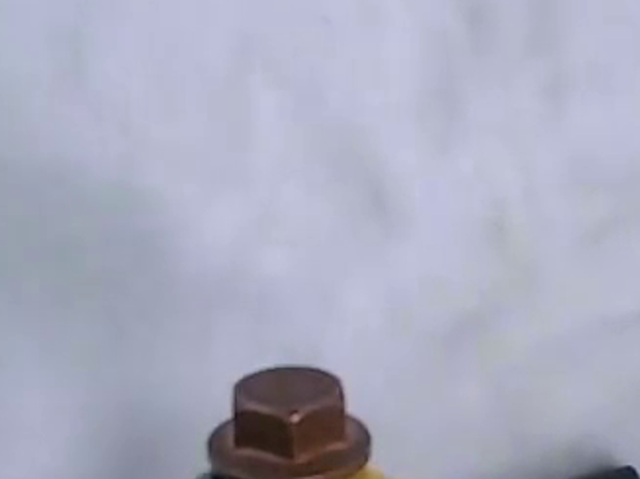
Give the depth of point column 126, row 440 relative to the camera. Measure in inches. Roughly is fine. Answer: 7 in
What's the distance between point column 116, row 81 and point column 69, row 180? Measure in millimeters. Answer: 19 mm
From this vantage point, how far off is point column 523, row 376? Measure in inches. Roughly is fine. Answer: 6 in
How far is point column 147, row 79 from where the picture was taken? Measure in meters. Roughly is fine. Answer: 0.15 m
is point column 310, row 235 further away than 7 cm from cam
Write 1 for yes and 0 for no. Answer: 1
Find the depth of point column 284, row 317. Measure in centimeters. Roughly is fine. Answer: 16 cm
